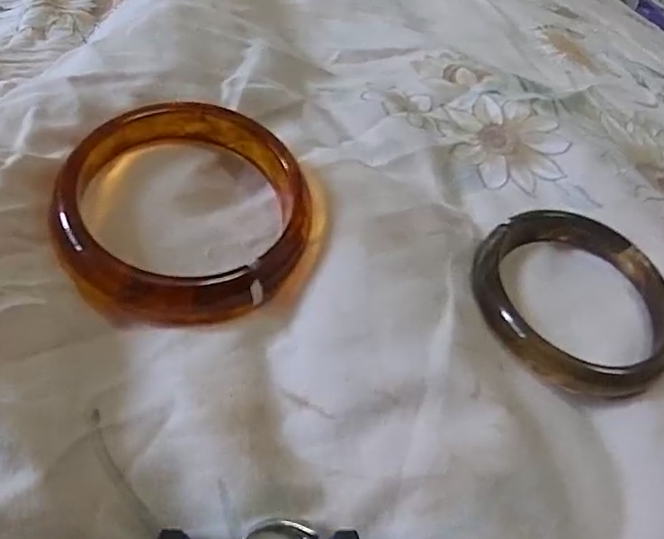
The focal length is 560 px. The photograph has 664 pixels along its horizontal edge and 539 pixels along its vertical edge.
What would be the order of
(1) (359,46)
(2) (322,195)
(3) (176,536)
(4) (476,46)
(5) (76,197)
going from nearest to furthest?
(3) (176,536)
(5) (76,197)
(2) (322,195)
(1) (359,46)
(4) (476,46)

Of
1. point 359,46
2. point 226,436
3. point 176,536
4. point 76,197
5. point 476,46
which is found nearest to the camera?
point 176,536

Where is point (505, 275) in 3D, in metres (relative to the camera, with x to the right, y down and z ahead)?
(0.058, 0.000, 0.181)

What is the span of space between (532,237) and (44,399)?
0.547 feet

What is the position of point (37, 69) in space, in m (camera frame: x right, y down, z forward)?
(-0.125, -0.097, 0.212)

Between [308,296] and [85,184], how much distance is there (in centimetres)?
7.2

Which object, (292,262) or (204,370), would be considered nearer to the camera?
(204,370)

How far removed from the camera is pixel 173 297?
0.445 feet

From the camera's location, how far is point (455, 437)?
0.13 metres

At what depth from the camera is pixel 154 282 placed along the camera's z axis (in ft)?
0.44

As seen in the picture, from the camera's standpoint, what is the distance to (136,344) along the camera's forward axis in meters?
0.13

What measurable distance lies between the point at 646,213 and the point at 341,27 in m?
0.19

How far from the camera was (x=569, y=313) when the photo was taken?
0.17 m

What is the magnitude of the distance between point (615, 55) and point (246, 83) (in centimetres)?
41.2

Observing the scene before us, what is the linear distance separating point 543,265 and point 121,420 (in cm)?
14.8

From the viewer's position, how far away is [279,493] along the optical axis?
0.11m

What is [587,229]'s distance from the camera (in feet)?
0.64

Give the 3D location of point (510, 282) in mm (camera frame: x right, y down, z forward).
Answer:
(60, 2, 180)

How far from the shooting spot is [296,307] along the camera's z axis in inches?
5.74

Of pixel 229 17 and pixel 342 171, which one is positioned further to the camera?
pixel 229 17

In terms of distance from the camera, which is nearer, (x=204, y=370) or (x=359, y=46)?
(x=204, y=370)

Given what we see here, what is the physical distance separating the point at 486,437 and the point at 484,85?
0.20 m

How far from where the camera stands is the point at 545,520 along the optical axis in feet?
0.39
